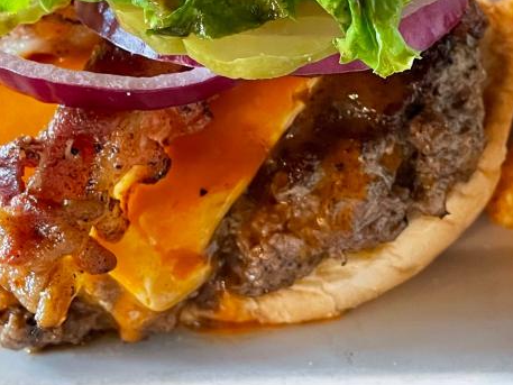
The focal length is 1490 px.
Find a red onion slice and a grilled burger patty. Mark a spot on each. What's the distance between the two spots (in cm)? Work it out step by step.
Red onion slice: at (415, 21), depth ≈ 26.2 cm
Grilled burger patty: at (277, 213), depth ≈ 26.4 cm
Offset in the image plane ≈ 4.2 cm
Depth offset = 26.4 − 26.2 = 0.2 cm
Straight-line distance = √(offset in the image plane² + depth offset²) = √(4.2² + 0.2²) = 4.2 cm
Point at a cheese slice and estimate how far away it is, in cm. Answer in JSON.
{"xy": [148, 208], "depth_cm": 26.0}
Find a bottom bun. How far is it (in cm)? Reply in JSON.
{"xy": [419, 234], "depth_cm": 27.5}
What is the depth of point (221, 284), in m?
0.269
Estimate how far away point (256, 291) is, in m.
0.269
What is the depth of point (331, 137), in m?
0.268
